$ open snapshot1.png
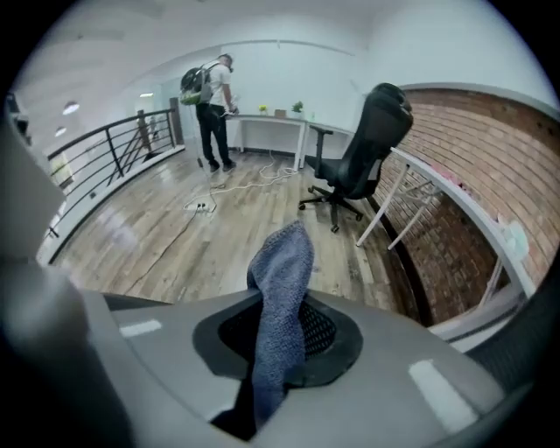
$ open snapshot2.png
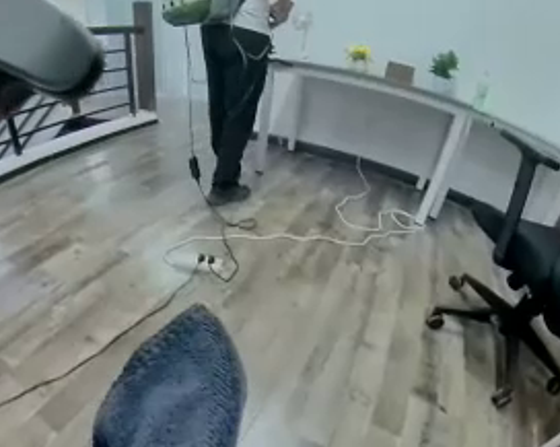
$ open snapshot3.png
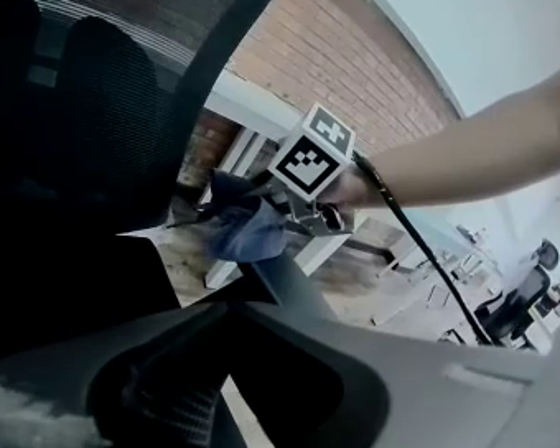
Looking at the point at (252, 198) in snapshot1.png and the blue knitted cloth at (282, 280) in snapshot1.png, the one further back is the point at (252, 198) in snapshot1.png.
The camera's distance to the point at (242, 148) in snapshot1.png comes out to 7.8 ft.
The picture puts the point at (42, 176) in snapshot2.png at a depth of 6.2 ft.
